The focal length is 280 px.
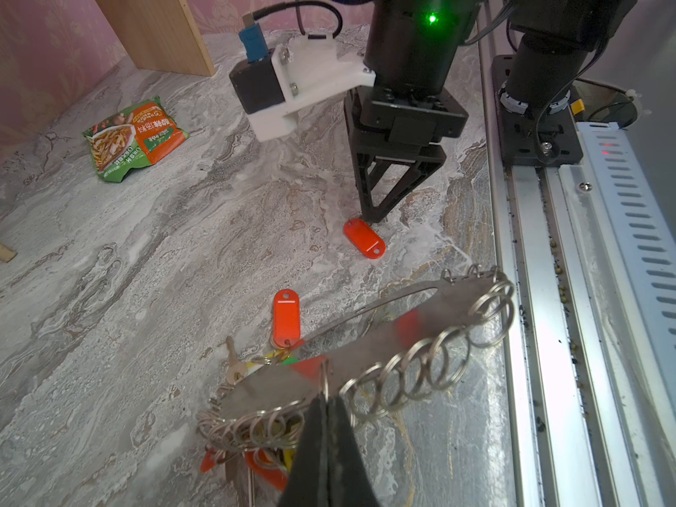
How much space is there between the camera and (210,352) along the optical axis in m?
0.235

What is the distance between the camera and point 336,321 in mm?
236

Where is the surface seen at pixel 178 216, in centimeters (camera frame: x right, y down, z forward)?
(-18.4, -4.1, 32.2)

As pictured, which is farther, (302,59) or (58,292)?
(58,292)

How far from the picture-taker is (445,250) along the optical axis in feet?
0.856

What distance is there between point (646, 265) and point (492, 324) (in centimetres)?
13.1

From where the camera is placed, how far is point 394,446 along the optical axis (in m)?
0.190

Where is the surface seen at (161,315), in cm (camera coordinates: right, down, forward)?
(-16.3, 5.3, 25.8)

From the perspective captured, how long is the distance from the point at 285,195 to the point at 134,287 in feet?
0.581

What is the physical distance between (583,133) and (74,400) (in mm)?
538

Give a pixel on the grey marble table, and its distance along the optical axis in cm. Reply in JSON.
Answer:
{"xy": [101, 263], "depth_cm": 29.8}

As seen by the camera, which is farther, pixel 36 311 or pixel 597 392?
pixel 36 311

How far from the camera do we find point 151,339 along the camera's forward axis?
0.247 m

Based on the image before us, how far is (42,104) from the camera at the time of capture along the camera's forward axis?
0.495 m

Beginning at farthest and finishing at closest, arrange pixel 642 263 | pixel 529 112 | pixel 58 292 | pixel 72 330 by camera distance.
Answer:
pixel 529 112 → pixel 58 292 → pixel 72 330 → pixel 642 263

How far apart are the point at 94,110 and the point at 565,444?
0.728 metres

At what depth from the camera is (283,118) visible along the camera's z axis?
0.637ft

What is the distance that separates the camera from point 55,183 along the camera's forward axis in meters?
0.383
